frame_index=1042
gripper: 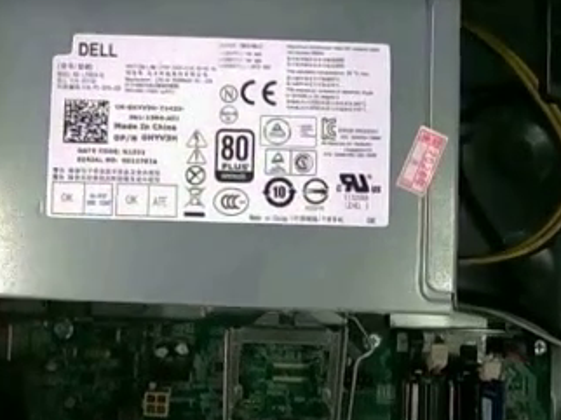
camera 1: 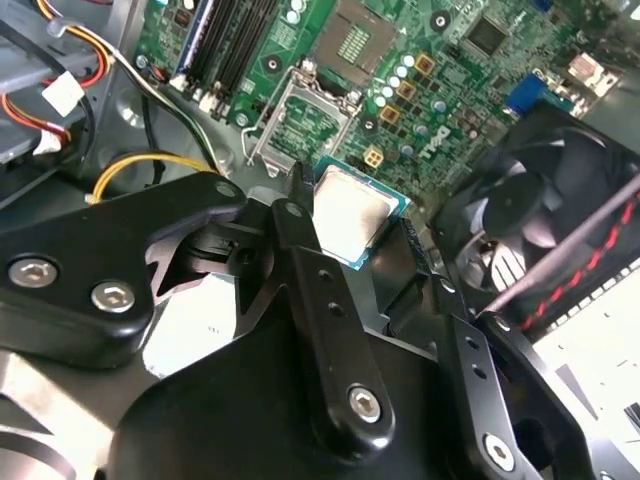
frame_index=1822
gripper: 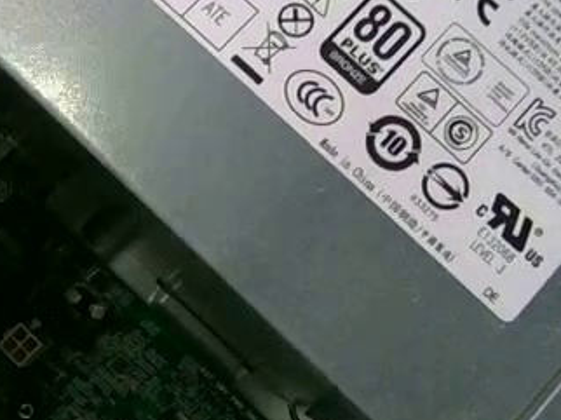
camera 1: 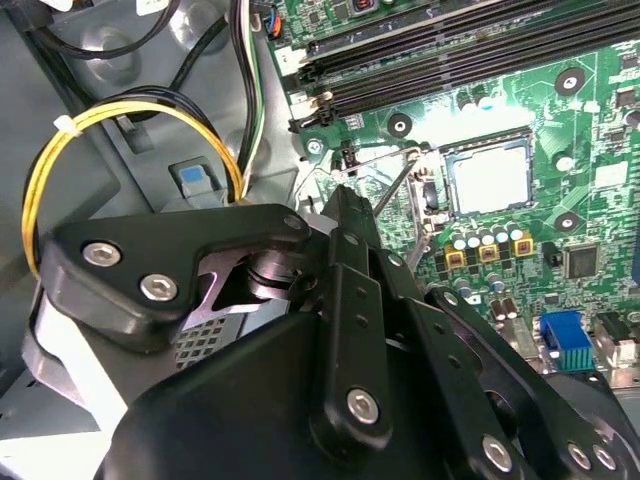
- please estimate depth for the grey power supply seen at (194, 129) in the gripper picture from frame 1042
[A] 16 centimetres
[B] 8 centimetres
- [A] 16 centimetres
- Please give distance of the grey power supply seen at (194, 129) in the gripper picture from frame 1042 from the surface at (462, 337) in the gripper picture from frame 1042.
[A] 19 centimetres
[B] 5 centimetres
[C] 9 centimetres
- [A] 19 centimetres
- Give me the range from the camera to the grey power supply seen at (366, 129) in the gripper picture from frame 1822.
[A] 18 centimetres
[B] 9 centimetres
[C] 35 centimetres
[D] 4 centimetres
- [B] 9 centimetres
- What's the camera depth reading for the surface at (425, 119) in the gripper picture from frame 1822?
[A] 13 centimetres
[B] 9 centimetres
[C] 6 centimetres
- [B] 9 centimetres
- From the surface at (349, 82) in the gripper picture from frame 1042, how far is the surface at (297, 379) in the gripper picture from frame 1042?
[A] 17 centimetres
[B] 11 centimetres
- [A] 17 centimetres
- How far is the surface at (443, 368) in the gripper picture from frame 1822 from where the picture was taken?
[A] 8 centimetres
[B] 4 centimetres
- [A] 8 centimetres
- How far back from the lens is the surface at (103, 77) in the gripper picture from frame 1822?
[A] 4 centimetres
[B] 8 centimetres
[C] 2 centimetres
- [B] 8 centimetres
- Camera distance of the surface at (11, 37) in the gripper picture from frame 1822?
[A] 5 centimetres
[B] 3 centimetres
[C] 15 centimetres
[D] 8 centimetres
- [D] 8 centimetres
